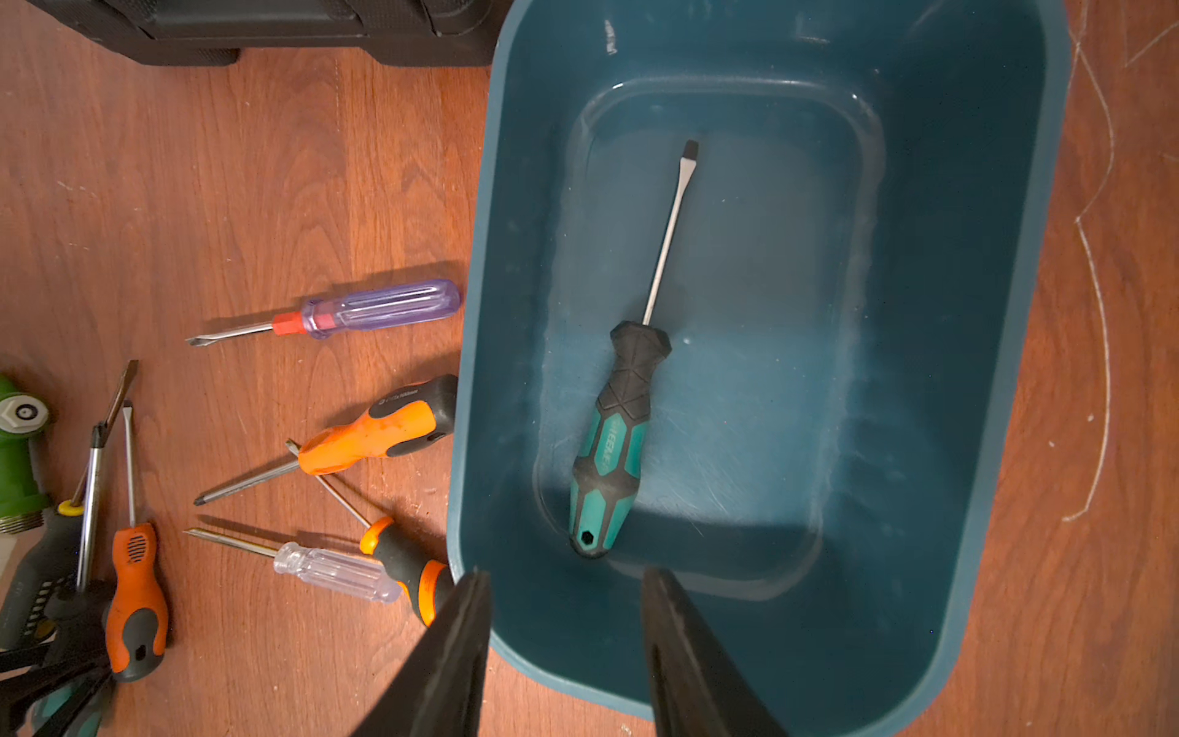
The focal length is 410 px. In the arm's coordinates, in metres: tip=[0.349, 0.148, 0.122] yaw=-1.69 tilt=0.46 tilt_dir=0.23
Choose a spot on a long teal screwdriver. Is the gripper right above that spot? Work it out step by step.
Long teal screwdriver: at (603, 489)
Where the gripper would land: (609, 487)
Gap right in the picture: about -0.002 m
Gap up in the picture: about -0.001 m
Picture right, in the arm's axes = (cos(yaw), sin(yaw)) = (cos(-1.69), sin(-1.69)) = (-0.119, -0.993)
Picture up, in the arm's axes = (-sin(yaw), cos(yaw)) = (0.993, -0.119)
Move = gap right * picture right + gap up * picture up = -0.002 * (-0.119, -0.993) + (-0.001) * (0.993, -0.119) = (-0.001, 0.002) m
Target = tip + move = (0.349, 0.148) + (-0.001, 0.002) = (0.348, 0.150) m
Length of the move = sqrt((-0.001)^2 + 0.002^2) = 0.002 m
Lined up (within 0.02 m)? 0.002 < 0.02, so yes
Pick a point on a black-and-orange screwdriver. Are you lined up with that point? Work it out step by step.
Black-and-orange screwdriver: at (424, 577)
Where the gripper would land: (609, 487)
Gap right in the picture: about -0.093 m
Gap up in the picture: about -0.052 m
Picture right, in the arm's axes = (cos(yaw), sin(yaw)) = (cos(-1.69), sin(-1.69)) = (-0.119, -0.993)
Picture up, in the arm's axes = (-sin(yaw), cos(yaw)) = (0.993, -0.119)
Move = gap right * picture right + gap up * picture up = -0.093 * (-0.119, -0.993) + (-0.052) * (0.993, -0.119) = (-0.041, 0.099) m
Target = tip + move = (0.349, 0.148) + (-0.041, 0.099) = (0.308, 0.247) m
Length of the move = sqrt((-0.041)^2 + 0.099^2) = 0.107 m
Lined up (within 0.02 m)? 0.107 >= 0.02, so no
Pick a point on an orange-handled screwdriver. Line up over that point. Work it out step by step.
Orange-handled screwdriver: at (137, 620)
Where the gripper would land: (609, 487)
Gap right in the picture: about -0.282 m
Gap up in the picture: about -0.099 m
Picture right, in the arm's axes = (cos(yaw), sin(yaw)) = (cos(-1.69), sin(-1.69)) = (-0.119, -0.993)
Picture up, in the arm's axes = (-sin(yaw), cos(yaw)) = (0.993, -0.119)
Move = gap right * picture right + gap up * picture up = -0.282 * (-0.119, -0.993) + (-0.099) * (0.993, -0.119) = (-0.065, 0.292) m
Target = tip + move = (0.349, 0.148) + (-0.065, 0.292) = (0.284, 0.440) m
Length of the move = sqrt((-0.065)^2 + 0.292^2) = 0.299 m
Lined up before the move (within 0.02 m)? 0.299 >= 0.02, so no
